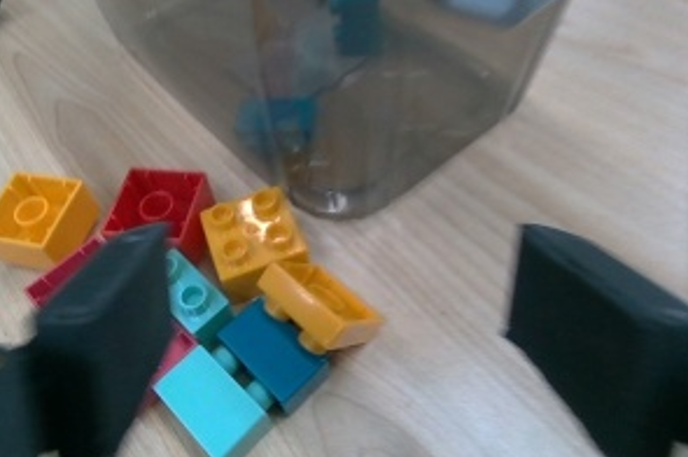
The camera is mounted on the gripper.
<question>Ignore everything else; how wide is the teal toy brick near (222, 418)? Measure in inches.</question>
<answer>0.7 inches</answer>
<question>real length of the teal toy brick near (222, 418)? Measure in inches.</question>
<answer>1.3 inches</answer>
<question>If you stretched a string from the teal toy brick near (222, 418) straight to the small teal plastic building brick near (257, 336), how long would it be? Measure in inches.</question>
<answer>1.0 inches</answer>
